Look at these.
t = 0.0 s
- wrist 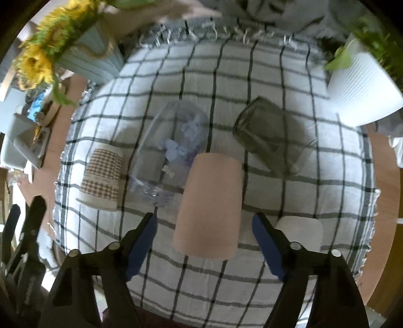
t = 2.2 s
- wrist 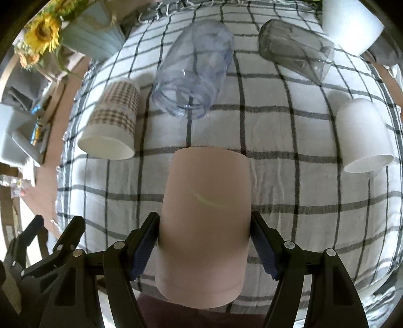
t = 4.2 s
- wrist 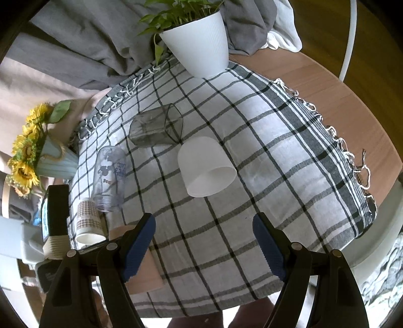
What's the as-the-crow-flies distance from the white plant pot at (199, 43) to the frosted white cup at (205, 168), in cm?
25.5

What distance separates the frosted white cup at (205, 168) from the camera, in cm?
17.7

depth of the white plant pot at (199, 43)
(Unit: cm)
22.6

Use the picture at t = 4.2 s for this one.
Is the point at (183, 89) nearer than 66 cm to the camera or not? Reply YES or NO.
YES

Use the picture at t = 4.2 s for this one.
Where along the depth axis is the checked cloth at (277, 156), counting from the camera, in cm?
21.5

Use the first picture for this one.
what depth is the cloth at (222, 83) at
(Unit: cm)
23.4

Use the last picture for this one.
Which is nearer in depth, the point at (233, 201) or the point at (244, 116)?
point at (233, 201)

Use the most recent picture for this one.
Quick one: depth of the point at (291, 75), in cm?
25.7

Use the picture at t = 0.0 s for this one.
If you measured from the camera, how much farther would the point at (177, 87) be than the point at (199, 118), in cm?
7.1

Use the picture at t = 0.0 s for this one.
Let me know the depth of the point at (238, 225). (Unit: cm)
15.1

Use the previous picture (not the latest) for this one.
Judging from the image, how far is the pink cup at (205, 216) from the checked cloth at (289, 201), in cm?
9.8

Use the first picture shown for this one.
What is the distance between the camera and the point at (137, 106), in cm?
25.2

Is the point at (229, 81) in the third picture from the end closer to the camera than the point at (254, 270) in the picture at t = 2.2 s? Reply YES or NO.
NO

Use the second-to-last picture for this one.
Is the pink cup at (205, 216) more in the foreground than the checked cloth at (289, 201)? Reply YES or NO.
YES

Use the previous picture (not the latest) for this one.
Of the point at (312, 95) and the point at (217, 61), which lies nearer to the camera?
point at (217, 61)

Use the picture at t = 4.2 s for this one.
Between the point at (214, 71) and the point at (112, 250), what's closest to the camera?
point at (112, 250)

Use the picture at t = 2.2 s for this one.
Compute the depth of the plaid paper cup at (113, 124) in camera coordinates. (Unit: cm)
13.2

